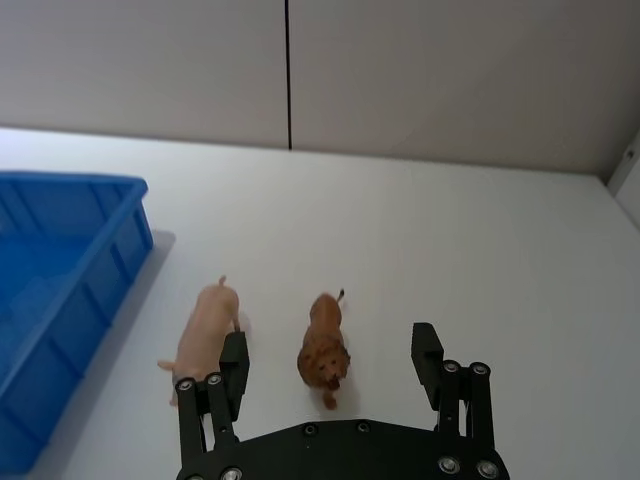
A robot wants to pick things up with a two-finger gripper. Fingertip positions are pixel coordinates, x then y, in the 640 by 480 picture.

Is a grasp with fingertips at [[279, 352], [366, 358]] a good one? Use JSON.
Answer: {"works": true}

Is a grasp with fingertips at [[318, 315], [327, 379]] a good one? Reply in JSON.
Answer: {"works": false, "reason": "too_narrow"}

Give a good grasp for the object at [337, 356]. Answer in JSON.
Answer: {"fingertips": [[290, 342], [357, 345]]}

